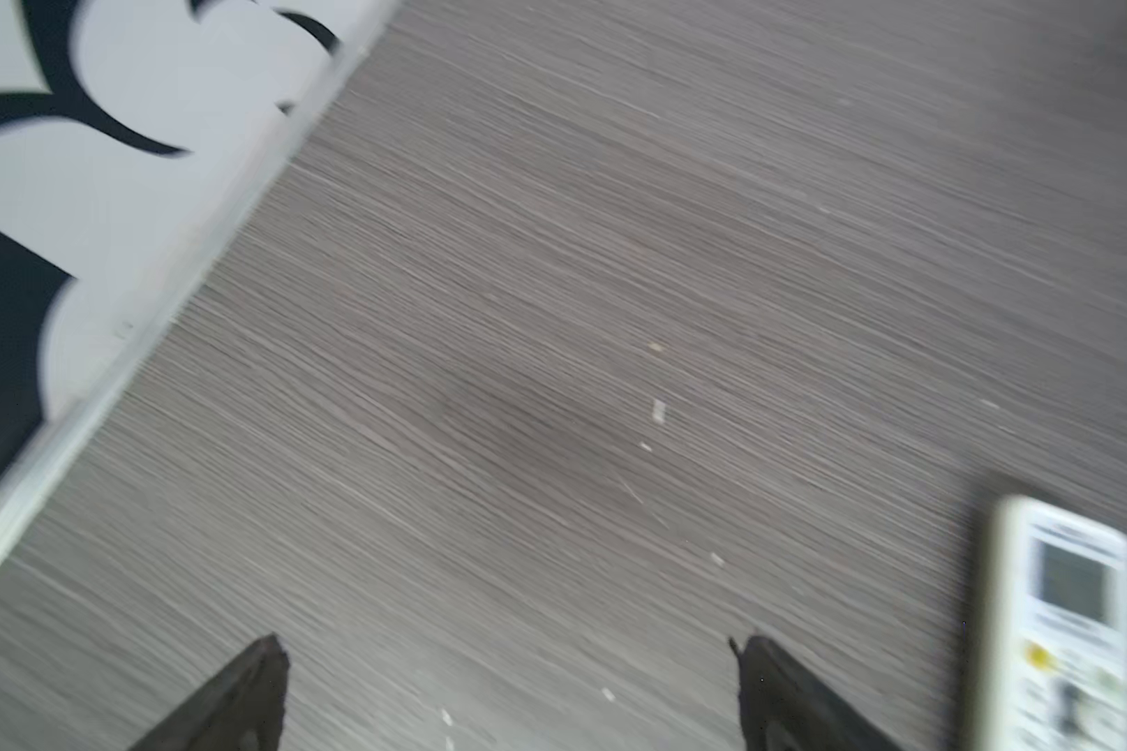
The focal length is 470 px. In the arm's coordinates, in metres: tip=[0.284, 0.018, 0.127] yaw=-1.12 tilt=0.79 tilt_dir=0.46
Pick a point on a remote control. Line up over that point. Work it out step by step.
Remote control: at (1056, 667)
Where the gripper would land: (505, 613)
Error right in the picture ~ 0.231 m
Error up in the picture ~ -0.021 m
Picture right, in the arm's axes = (cos(yaw), sin(yaw)) = (cos(-1.12), sin(-1.12)) = (0.436, -0.900)
Picture up, in the arm's axes = (-sin(yaw), cos(yaw)) = (0.900, 0.436)
Move = error right * picture right + error up * picture up = 0.231 * (0.436, -0.900) + (-0.021) * (0.900, 0.436) = (0.082, -0.217) m
Goal = tip + move = (0.284, 0.018) + (0.082, -0.217) = (0.366, -0.199) m
Length of the move = sqrt(0.082**2 + (-0.217)**2) = 0.232 m
Already lined up (within 0.02 m)? 0.232 >= 0.02, so no
